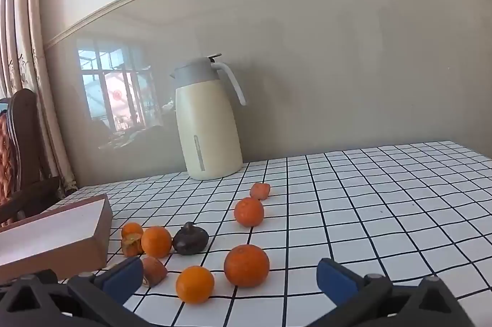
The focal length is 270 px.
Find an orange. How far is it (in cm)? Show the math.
Pixel: (194, 284)
Opposite edges: (175, 284), (214, 284)
Size in the image = 214 - 175 = 39 px
True size: about 3.4 cm
Distance from the camera = focal length * true size / size in the image = 270 * 3.4 / 39 = 23.5 cm
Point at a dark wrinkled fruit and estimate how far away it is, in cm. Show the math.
Pixel: (190, 240)
Opposite edges: (176, 232), (204, 248)
Size in the image = sqrt((204 - 176)^2 + (248 - 232)^2) = 32 px
True size: about 3.9 cm
Distance from the camera = focal length * true size / size in the image = 270 * 3.9 / 32 = 32.9 cm
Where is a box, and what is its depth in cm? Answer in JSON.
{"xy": [56, 230], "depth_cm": 45.9}
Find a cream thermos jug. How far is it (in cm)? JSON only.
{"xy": [206, 123], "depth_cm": 54.7}
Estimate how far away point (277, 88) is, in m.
0.615
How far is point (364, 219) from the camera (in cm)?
30.7
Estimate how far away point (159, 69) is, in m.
0.654
